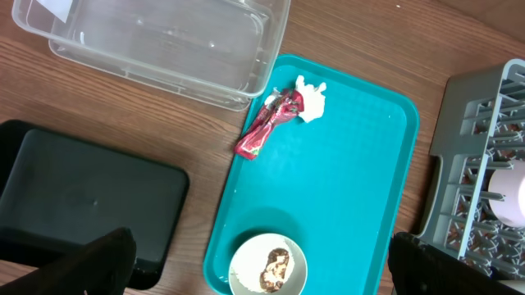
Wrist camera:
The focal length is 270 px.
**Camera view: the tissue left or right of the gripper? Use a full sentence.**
In the photo, the tissue is found to the right of the gripper.

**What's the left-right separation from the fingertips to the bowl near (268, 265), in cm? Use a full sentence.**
Taken left-right from the claw, the bowl is located 0.9 centimetres to the right.

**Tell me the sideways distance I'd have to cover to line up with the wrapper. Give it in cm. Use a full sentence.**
Measured left/right from the fingertips, the wrapper sits 0.6 centimetres to the right.

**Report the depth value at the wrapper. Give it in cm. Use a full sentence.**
From where the picture was taken, the wrapper is about 41.6 centimetres away.

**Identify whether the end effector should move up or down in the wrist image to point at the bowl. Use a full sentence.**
In this camera frame, the fingers aim at the bowl once they move down.

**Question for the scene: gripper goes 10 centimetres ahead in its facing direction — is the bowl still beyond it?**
yep

